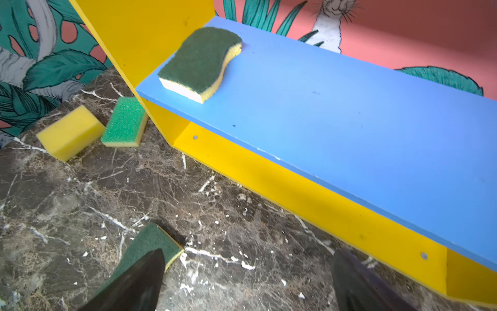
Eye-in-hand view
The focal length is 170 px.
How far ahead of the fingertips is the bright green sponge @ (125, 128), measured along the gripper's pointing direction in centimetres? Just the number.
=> 29.3
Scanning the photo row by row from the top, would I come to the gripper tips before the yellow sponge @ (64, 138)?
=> no
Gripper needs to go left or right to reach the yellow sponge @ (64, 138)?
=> left
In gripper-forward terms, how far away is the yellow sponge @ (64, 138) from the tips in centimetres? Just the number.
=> 26.6
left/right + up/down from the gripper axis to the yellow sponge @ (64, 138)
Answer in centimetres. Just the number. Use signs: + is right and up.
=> [-35.3, -2.9]
